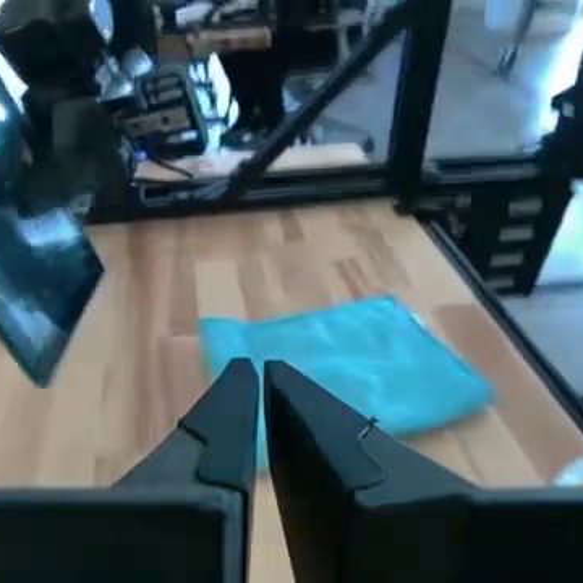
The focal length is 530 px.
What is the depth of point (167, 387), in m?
0.454
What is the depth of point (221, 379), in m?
0.090
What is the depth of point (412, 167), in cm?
66.6
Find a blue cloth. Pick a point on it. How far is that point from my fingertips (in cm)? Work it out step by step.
Where the fingertips would meet: at (264, 389), depth ≈ 11.0 cm
Blue cloth: at (358, 345), depth ≈ 46.7 cm
Ahead = object depth − fingertip depth = 46.7 − 11.0 = 35.7 cm
Right of the fingertips ≈ 11.6 cm
Down from the fingertips ≈ 2.4 cm
Distance = √(ahead² + right² + down²) = √(35.7² + 11.6² + 2.4²) = 37.6 cm
